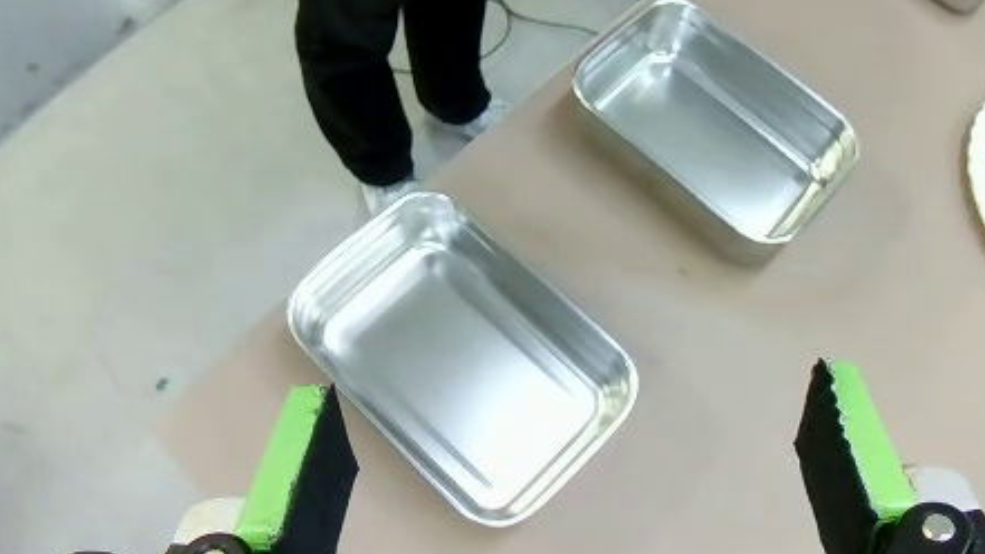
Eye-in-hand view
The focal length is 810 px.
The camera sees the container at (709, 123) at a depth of 23 in.
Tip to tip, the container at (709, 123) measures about 7 in.
